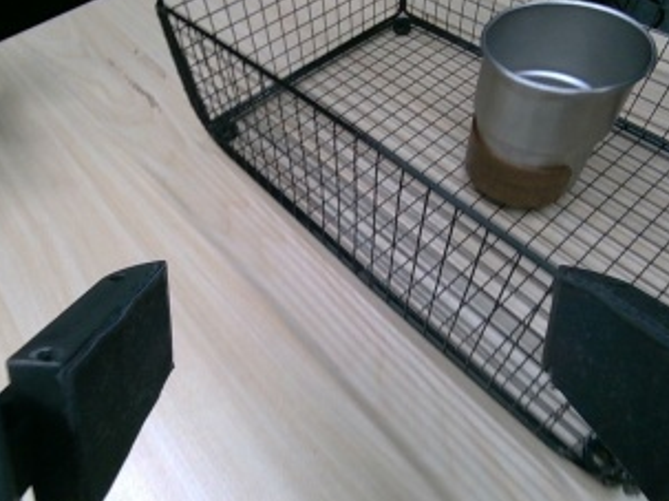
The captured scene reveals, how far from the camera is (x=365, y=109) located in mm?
352

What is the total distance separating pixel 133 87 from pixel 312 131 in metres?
0.167

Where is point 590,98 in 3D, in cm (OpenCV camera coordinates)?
(11.2, -6.7, 21.6)

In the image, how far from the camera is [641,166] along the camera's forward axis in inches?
12.04

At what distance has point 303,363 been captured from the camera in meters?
0.248

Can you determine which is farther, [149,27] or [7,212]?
[149,27]

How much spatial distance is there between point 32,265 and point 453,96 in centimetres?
30.9

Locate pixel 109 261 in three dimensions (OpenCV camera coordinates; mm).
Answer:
(-140, 7, 291)

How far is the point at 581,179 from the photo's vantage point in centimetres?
30.2

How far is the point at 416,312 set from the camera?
254 millimetres

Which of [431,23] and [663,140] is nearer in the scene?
[663,140]

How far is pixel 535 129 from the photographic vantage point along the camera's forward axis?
234 millimetres

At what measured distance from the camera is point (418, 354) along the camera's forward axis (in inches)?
9.72

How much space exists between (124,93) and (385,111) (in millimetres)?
215

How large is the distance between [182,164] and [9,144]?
0.149 meters

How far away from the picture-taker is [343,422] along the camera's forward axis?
0.754 ft
